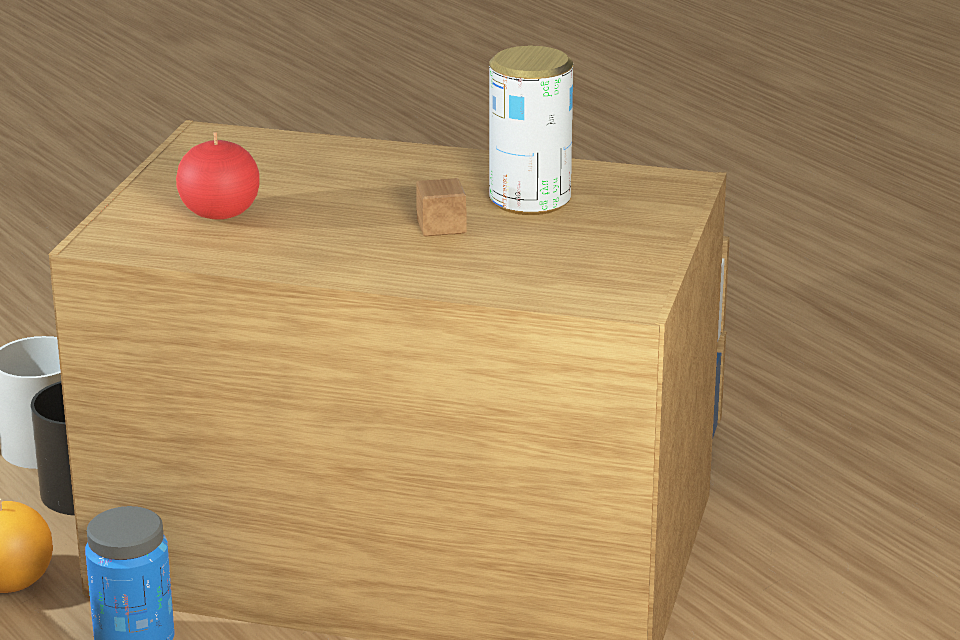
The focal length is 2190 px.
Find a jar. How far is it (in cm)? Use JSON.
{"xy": [129, 576], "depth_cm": 170.2}
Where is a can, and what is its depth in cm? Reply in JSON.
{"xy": [530, 129], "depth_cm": 171.4}
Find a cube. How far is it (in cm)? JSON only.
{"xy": [441, 207], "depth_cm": 170.5}
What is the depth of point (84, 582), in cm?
181.8
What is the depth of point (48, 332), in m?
2.26
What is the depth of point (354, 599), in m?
1.75
